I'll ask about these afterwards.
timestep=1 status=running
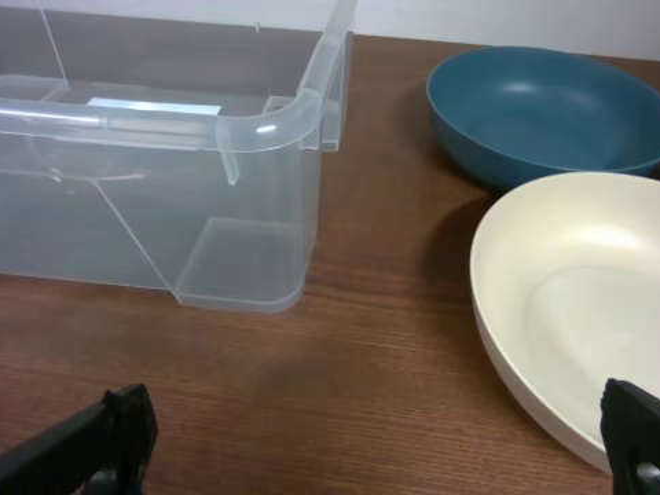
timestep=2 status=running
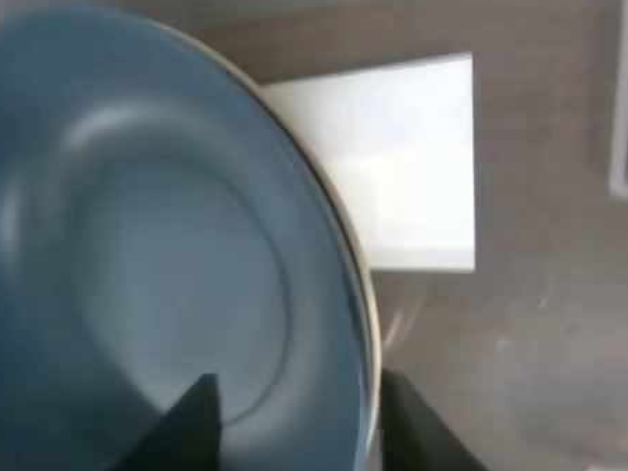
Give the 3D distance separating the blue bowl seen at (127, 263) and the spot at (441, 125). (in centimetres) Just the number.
14.7

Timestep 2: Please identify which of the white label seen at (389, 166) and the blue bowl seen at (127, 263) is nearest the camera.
white label

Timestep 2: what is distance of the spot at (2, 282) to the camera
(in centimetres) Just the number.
19.8

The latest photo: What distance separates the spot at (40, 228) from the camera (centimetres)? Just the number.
20.2

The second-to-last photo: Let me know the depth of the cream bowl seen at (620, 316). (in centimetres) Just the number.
26.1

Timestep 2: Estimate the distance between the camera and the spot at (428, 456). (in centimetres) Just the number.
6.3

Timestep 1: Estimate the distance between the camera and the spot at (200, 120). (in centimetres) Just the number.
16.5

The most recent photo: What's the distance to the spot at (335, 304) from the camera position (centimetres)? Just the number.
16.7

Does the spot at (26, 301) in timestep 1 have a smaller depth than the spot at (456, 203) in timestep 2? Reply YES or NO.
NO.

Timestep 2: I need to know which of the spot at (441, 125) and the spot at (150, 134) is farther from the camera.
spot at (150, 134)

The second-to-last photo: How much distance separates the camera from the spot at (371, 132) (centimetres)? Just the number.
40.6

